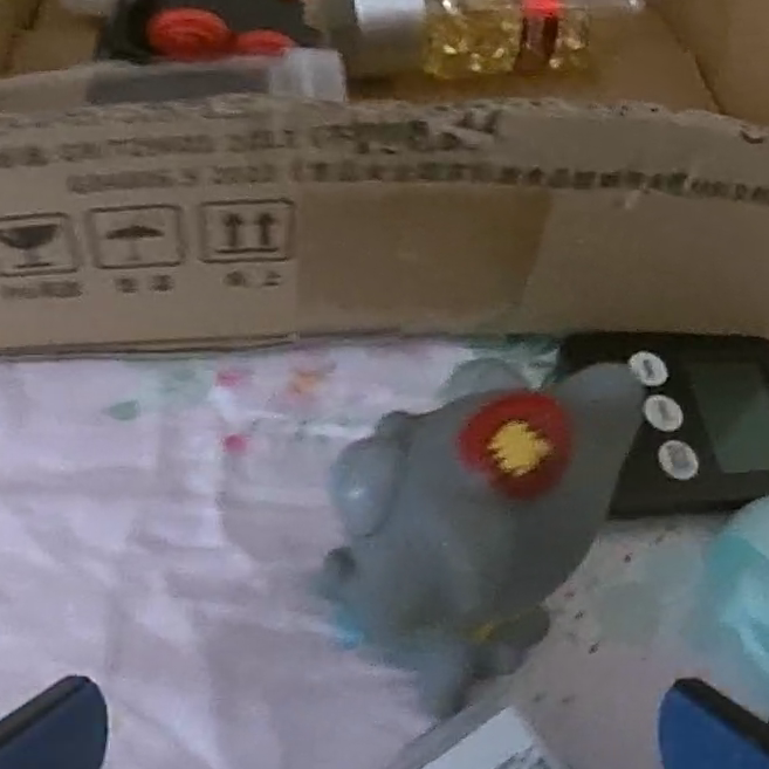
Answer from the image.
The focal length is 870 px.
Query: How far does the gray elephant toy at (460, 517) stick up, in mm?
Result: 70
